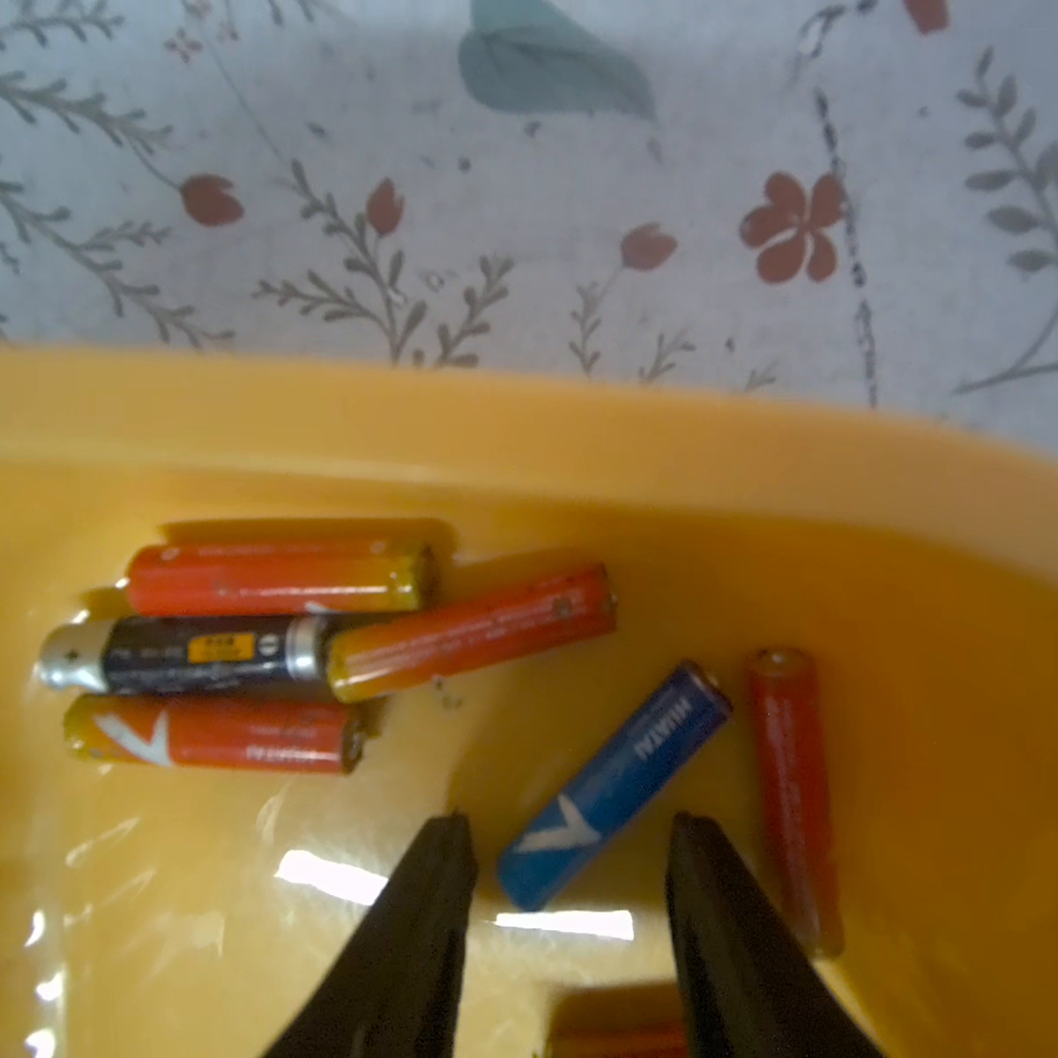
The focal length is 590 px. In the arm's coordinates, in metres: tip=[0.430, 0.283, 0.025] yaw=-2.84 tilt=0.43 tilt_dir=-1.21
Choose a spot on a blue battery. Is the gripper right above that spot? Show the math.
Blue battery: at (614, 787)
Spot straight below the gripper: (571, 855)
Error right in the picture ≈ 0.007 m
Error up in the picture ≈ 0.012 m
Picture right, in the arm's axes = (cos(yaw), sin(yaw)) = (cos(-2.84), sin(-2.84)) = (-0.955, -0.297)
Picture up, in the arm's axes = (-sin(yaw), cos(yaw)) = (0.297, -0.955)
Move = error right × picture right + error up × picture up = 0.007 × (-0.955, -0.297) + 0.012 × (0.297, -0.955) = (-0.003, -0.014) m
Target = tip + move = (0.430, 0.283) + (-0.003, -0.014) = (0.427, 0.269) m
Distance to move = √((-0.003)² + (-0.014)²) = 0.014 m
Lined up (within 0.02 m)? 0.014 < 0.02, so yes
